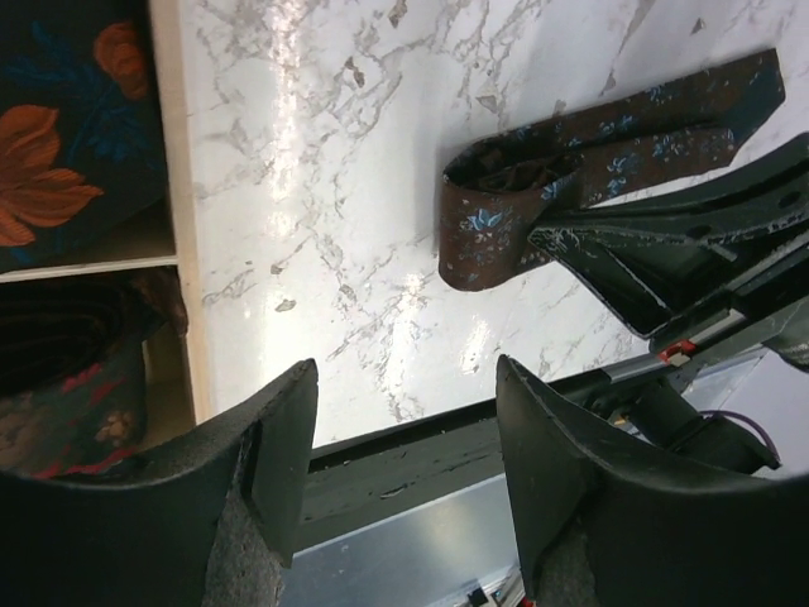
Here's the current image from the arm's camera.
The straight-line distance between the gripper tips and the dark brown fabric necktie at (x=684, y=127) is 27 cm.
